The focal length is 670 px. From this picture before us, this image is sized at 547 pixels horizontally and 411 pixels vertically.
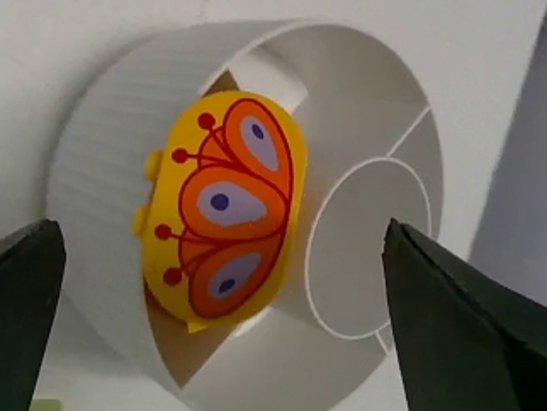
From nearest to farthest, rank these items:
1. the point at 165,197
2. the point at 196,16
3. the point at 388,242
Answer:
1. the point at 388,242
2. the point at 165,197
3. the point at 196,16

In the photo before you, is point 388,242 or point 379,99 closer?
point 388,242

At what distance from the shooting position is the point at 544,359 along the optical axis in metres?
0.078

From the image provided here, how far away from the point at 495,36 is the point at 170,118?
34.0cm

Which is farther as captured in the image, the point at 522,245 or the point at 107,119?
the point at 522,245

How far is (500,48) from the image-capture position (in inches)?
18.44

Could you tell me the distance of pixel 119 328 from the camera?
0.699 ft

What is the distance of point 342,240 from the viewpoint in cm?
24.2

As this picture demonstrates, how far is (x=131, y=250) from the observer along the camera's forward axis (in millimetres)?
193

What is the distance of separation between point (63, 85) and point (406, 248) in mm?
179

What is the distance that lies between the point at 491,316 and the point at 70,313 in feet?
0.741

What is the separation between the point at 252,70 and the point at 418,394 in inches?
8.13

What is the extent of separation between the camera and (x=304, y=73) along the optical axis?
30.2 cm

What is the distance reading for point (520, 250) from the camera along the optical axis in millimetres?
524

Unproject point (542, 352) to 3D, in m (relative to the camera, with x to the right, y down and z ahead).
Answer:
(0.032, 0.017, 0.080)

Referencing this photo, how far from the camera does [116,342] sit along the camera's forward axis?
0.226 metres

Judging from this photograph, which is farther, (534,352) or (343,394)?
(343,394)

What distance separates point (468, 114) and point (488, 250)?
0.135 metres

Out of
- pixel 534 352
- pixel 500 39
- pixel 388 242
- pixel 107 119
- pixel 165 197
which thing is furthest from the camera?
pixel 500 39

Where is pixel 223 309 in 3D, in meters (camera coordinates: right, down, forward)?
(-0.015, 0.031, 0.204)

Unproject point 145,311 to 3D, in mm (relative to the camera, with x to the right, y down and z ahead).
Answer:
(-37, 30, 193)

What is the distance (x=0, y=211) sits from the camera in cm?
25.5

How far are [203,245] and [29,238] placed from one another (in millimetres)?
71
